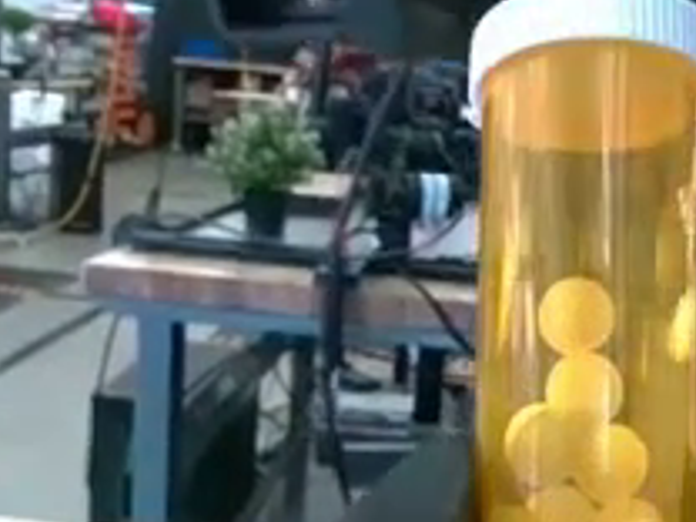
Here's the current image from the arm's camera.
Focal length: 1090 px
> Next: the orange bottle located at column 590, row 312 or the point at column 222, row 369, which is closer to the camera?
The closer one is the orange bottle located at column 590, row 312.
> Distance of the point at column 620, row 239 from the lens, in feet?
0.3 ft from the camera.
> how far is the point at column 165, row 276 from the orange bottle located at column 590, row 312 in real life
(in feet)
They're about 4.9 ft apart.
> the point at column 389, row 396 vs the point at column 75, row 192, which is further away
My answer is the point at column 75, row 192.
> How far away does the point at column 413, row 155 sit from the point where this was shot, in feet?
Roughly 4.9 ft.
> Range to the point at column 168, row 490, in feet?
5.6 ft or so.
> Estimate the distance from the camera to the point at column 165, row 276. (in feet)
Approximately 5.1 ft.
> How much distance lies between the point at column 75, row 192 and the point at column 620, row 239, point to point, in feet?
About 18.3 ft, straight-line.
